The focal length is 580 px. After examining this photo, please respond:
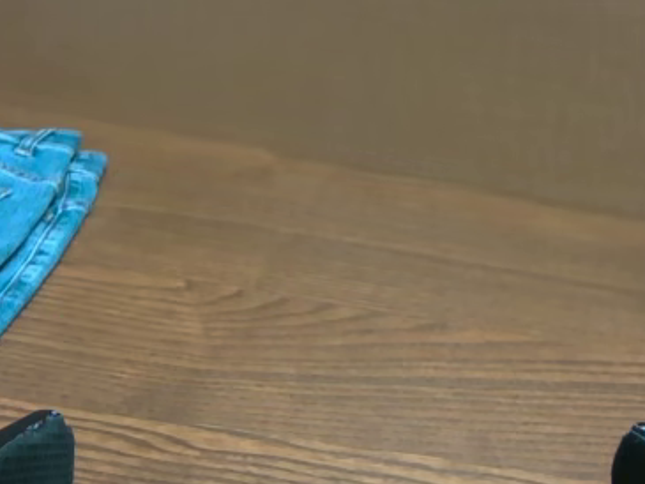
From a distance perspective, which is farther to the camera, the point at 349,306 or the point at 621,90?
the point at 621,90

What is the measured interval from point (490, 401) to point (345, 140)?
341 mm

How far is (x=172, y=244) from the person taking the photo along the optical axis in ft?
1.433

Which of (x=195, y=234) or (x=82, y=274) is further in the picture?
(x=195, y=234)

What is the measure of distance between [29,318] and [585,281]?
42.9 centimetres

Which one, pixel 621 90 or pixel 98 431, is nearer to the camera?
pixel 98 431

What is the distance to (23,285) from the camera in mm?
360

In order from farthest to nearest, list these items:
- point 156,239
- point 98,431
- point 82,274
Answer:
point 156,239
point 82,274
point 98,431

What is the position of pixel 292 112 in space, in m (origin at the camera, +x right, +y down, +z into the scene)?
(-0.030, -0.134, 0.594)

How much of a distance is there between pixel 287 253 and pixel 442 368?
0.504 ft

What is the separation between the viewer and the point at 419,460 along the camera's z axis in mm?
302

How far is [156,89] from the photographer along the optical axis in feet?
1.945

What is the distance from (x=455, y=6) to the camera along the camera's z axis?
526 mm

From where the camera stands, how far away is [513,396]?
1.164ft

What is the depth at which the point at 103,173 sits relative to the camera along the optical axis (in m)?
0.515

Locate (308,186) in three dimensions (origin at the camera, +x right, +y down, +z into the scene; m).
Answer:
(-0.013, -0.054, 0.563)

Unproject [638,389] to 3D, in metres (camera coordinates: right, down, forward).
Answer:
(0.215, 0.100, 0.379)

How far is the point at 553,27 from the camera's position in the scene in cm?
52.9

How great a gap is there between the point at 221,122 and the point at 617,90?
15.88 inches

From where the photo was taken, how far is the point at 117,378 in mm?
317

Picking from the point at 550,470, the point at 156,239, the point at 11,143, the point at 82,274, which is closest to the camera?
the point at 550,470

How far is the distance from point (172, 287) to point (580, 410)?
27.7 centimetres
